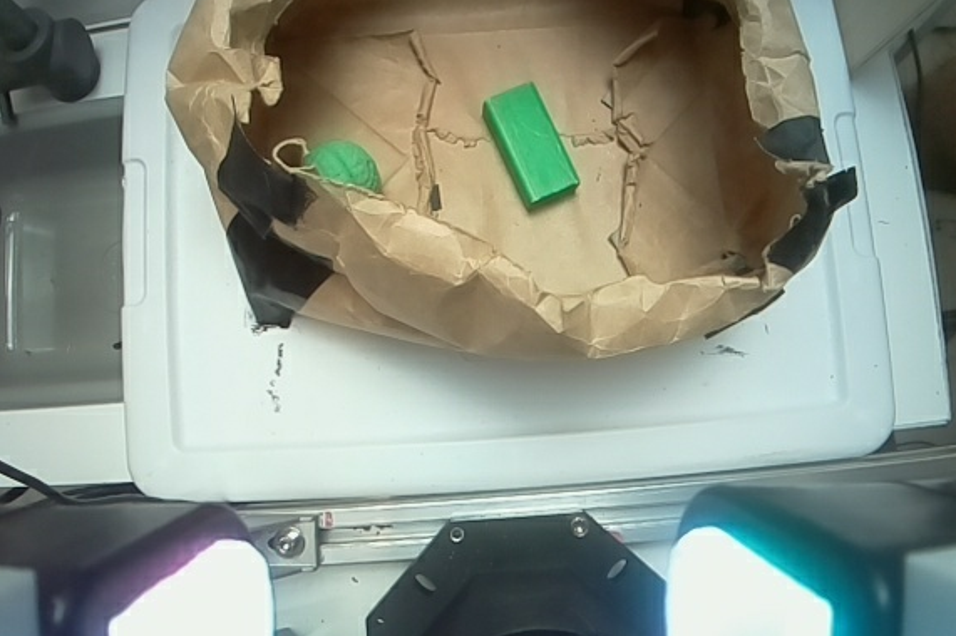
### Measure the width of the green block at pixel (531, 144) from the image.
about 0.033m

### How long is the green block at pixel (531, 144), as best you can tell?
about 0.065m

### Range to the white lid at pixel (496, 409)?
about 0.290m

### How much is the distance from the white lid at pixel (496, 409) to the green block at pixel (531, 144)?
about 0.139m

